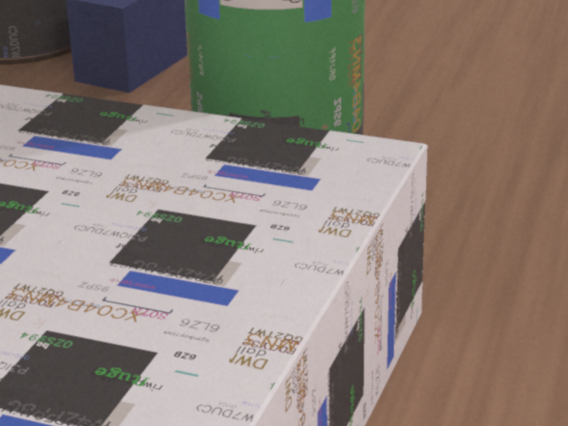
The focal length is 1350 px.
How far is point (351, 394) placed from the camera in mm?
363

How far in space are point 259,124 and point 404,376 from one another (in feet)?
0.291

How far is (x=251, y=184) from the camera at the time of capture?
0.383m

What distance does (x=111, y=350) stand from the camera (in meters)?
0.312

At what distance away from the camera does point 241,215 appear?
367mm

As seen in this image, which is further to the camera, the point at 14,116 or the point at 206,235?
the point at 14,116

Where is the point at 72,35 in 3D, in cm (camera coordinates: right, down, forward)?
(-9.3, -7.8, 59.4)

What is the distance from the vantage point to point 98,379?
30.3 cm

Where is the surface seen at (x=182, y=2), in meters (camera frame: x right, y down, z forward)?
(-0.046, -0.096, 0.615)

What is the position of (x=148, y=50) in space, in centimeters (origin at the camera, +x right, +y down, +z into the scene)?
(-6.0, -7.2, 59.9)

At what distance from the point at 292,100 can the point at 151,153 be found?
5.8cm

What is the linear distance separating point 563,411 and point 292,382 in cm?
11.3

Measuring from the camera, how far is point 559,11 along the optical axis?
0.672m

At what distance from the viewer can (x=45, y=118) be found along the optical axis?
0.425 metres

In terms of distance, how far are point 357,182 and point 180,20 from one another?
0.256 m

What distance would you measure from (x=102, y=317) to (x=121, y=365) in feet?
0.069

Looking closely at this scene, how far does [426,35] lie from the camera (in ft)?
2.121

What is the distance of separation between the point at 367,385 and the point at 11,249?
10.5cm

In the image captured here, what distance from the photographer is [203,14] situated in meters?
0.435
